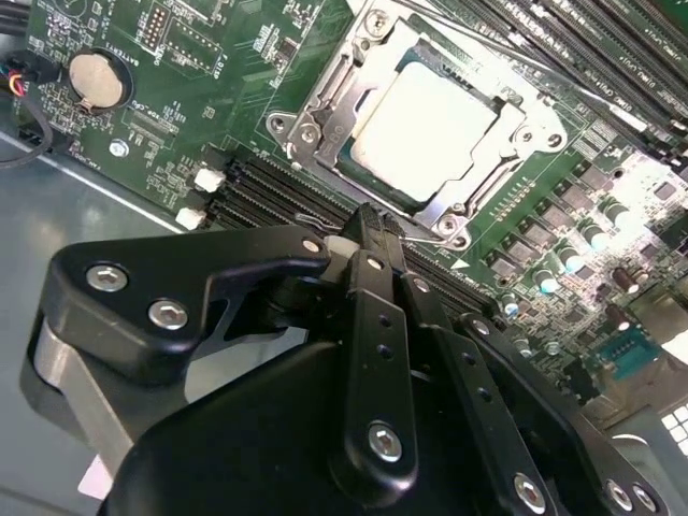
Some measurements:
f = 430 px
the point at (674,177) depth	17.1 centimetres
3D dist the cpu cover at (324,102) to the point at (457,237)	8.2 centimetres
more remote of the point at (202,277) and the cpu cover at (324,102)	The cpu cover at (324,102)
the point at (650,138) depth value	16.0 centimetres
